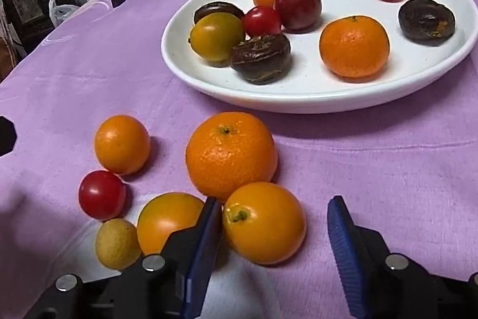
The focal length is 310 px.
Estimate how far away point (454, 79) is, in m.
0.178
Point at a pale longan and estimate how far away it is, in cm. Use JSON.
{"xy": [117, 243], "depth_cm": 12.7}
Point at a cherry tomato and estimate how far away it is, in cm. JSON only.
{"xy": [102, 194], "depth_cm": 14.7}
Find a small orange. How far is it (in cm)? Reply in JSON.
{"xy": [264, 223], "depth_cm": 11.0}
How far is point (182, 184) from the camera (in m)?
0.165
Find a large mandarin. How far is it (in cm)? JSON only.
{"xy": [232, 154], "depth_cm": 13.3}
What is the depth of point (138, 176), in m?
0.176
